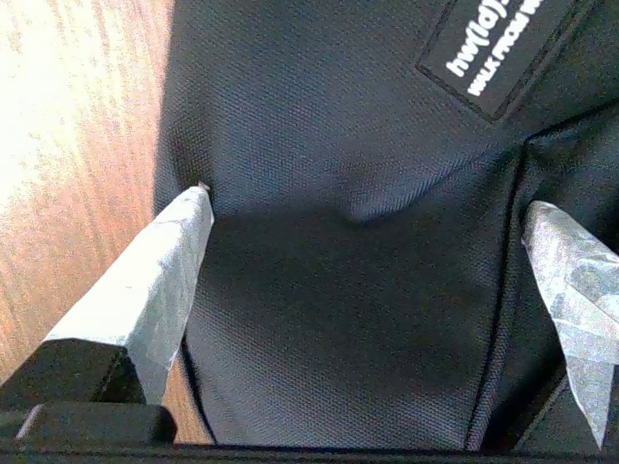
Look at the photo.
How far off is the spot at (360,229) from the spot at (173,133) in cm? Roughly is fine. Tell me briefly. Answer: Straight line: 6 cm.
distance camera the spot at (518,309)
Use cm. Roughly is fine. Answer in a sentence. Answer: It's about 11 cm away.
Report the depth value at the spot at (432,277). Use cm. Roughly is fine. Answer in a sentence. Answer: I'd estimate 12 cm.
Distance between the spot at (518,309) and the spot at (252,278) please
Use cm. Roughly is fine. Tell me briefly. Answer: Roughly 8 cm.
